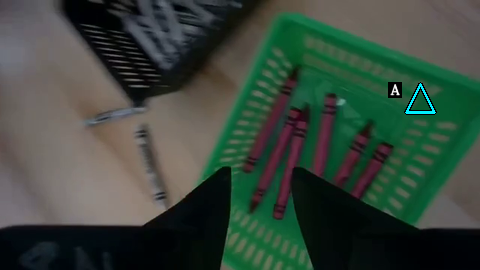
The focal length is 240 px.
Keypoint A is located 0.111 m from the end effector's fingertips.
